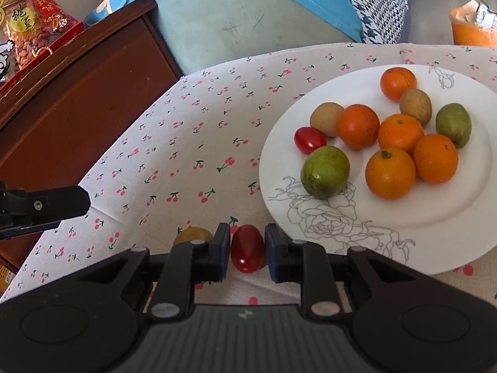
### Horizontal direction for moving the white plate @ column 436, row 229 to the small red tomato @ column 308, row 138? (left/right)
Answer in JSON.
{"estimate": "left"}

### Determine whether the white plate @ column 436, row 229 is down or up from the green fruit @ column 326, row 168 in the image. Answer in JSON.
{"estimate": "down"}

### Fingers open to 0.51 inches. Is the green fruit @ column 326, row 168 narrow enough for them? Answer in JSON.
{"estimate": false}

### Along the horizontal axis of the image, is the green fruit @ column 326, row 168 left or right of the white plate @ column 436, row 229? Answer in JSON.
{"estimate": "left"}

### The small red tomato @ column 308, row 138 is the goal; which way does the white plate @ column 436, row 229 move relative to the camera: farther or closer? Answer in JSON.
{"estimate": "farther"}

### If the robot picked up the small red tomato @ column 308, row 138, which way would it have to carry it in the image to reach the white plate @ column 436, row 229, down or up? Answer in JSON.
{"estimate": "down"}

